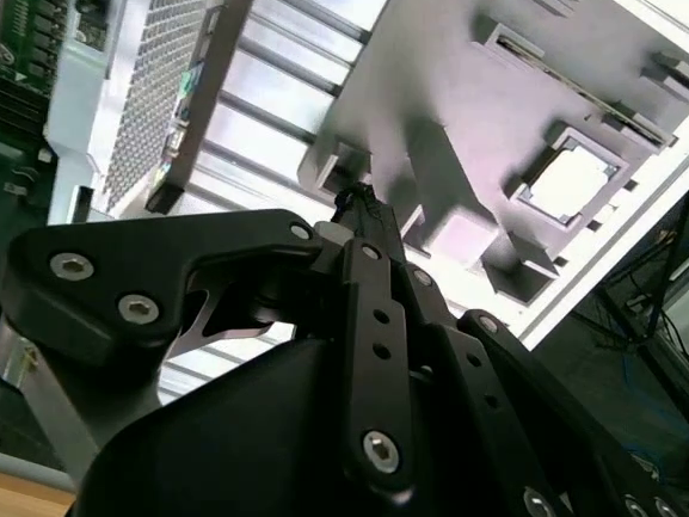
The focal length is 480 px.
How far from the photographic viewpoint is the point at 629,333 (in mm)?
1128

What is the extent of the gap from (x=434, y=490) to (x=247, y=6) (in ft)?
0.970

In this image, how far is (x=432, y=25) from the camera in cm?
30.0

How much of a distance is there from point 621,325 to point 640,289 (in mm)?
277

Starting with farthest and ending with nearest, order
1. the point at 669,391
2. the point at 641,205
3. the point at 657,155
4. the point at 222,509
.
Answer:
the point at 669,391
the point at 641,205
the point at 657,155
the point at 222,509

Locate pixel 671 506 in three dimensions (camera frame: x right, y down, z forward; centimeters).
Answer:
(5.9, 4.5, 8.6)

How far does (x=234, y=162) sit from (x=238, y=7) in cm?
11.1

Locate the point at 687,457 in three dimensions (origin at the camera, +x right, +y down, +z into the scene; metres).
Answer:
(1.342, 0.781, 1.884)

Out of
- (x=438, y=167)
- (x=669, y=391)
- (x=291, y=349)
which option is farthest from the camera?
(x=669, y=391)

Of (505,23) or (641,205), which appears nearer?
(505,23)

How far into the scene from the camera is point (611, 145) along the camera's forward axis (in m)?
0.338

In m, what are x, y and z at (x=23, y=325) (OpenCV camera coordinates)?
(-0.049, 0.010, 0.071)

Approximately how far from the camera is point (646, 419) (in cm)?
175.7

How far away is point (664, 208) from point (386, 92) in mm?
240

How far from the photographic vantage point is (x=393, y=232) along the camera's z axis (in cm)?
15.0

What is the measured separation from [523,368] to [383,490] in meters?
0.060

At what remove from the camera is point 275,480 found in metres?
0.062

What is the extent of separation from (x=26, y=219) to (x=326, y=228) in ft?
0.809

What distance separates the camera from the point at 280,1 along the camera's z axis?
11.75 inches

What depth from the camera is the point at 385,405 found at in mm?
73

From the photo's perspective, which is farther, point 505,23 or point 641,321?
point 641,321

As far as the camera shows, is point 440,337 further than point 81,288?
Yes

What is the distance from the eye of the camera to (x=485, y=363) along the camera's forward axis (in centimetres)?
9.6
